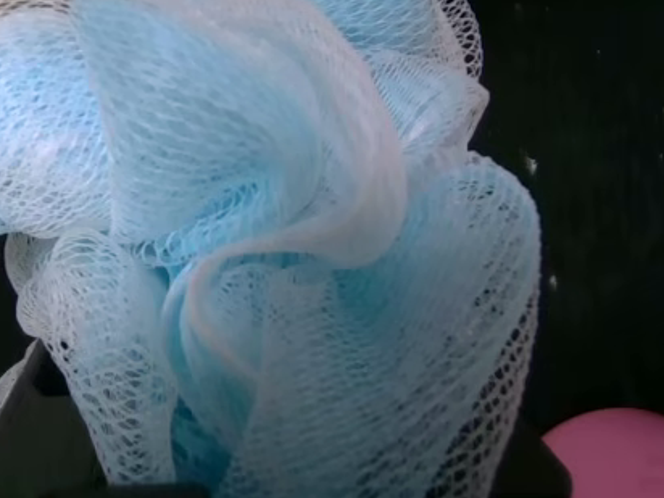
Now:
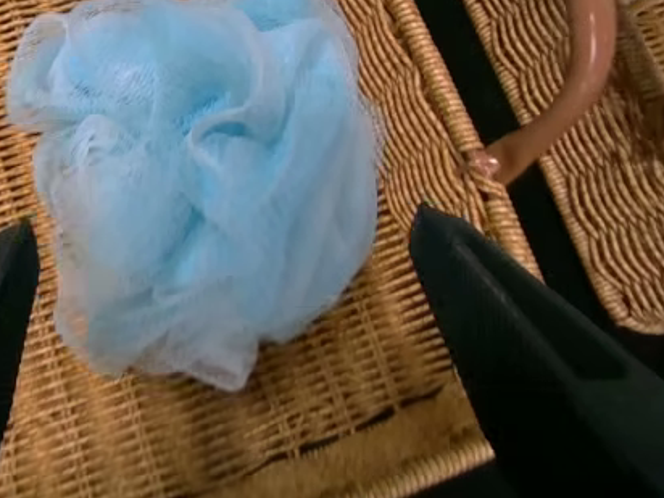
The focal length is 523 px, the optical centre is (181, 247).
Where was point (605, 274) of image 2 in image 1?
out of view
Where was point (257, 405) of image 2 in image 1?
out of view
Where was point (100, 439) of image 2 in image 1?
out of view
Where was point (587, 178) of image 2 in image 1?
out of view
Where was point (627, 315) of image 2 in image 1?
out of view
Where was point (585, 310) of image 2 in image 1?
out of view
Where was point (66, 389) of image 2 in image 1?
out of view
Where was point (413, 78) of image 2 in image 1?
out of view
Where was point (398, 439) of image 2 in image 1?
out of view
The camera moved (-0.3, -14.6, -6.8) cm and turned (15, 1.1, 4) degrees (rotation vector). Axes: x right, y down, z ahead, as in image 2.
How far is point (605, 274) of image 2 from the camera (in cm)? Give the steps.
In image 1: out of view, so can't triangulate
Estimated depth ≈ 26.2 cm
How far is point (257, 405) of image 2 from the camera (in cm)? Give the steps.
In image 1: out of view, so can't triangulate
Estimated depth ≈ 23.5 cm
